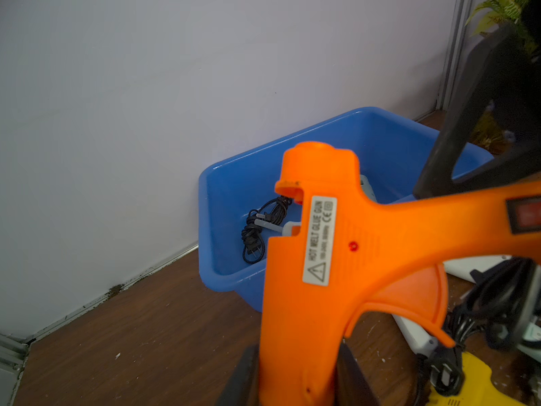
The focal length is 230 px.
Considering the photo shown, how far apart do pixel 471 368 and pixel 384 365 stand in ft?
0.276

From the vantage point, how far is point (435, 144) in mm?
106

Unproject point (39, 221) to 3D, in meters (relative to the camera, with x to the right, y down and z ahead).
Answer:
(-0.379, 0.030, 0.407)

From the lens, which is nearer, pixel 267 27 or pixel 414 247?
pixel 414 247

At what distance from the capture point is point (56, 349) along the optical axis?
0.409 meters

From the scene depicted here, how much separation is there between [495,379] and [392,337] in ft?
0.330

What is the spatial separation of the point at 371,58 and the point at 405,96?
17.3cm

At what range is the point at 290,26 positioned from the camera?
428 millimetres

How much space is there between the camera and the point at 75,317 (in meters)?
0.472

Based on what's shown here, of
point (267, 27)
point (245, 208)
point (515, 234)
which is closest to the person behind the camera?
point (515, 234)

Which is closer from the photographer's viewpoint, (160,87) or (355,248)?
(355,248)

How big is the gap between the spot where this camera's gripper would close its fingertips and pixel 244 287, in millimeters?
195

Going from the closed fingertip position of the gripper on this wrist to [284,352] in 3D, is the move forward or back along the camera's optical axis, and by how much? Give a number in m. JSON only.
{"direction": "back", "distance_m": 0.020}

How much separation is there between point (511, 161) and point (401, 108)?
2.081 ft

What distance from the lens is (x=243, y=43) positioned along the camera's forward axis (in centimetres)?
41.1

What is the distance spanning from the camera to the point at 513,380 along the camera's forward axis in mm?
201

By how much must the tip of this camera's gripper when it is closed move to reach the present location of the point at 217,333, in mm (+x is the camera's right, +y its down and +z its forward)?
(-87, 128, 248)

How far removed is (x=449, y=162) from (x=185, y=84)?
16.13 inches

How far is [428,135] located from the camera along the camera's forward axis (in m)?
0.346

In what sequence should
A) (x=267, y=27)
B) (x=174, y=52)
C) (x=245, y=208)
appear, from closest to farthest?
1. (x=174, y=52)
2. (x=267, y=27)
3. (x=245, y=208)

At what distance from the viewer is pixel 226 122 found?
455mm

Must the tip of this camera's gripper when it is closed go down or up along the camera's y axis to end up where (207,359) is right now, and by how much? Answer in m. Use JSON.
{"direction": "down", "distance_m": 0.149}

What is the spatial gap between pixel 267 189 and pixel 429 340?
1.240 feet

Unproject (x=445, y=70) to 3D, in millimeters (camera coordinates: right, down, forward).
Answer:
(485, -340, 616)

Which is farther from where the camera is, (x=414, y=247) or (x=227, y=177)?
(x=227, y=177)

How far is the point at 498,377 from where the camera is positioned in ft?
0.676

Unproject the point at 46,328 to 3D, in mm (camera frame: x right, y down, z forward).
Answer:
(-450, 237, 480)
